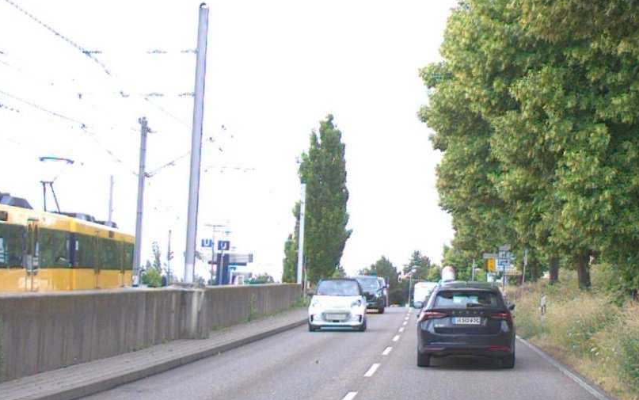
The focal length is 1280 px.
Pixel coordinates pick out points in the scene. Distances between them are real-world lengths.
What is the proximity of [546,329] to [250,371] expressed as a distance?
1398 cm

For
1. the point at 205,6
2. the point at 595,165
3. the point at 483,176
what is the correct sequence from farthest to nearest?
1. the point at 483,176
2. the point at 205,6
3. the point at 595,165

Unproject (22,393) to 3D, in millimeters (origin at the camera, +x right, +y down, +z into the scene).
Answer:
(-3586, 2254, 16072)

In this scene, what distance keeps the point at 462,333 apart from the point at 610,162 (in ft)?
19.4

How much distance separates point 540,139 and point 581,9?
44.1 ft

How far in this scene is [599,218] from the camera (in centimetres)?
2445

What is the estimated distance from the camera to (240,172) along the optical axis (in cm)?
5272

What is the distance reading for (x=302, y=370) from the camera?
21.7 m

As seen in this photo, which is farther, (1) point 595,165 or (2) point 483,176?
(2) point 483,176

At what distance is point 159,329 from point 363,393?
9.07 m

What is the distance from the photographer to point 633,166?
24886 millimetres

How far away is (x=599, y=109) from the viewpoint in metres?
25.3

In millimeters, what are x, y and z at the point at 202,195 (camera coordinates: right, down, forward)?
(-2604, -82, 29449)

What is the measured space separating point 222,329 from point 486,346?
1289cm

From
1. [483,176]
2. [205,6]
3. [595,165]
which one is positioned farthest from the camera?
[483,176]

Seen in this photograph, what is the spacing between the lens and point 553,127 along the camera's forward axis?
25019mm

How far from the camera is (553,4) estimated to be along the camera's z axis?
12.4m

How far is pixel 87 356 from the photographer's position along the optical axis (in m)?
20.6

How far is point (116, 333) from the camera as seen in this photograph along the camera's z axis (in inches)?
876

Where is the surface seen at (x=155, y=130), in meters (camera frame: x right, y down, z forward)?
(-6.39, -2.58, 52.15)

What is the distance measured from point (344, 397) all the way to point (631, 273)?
1354 centimetres
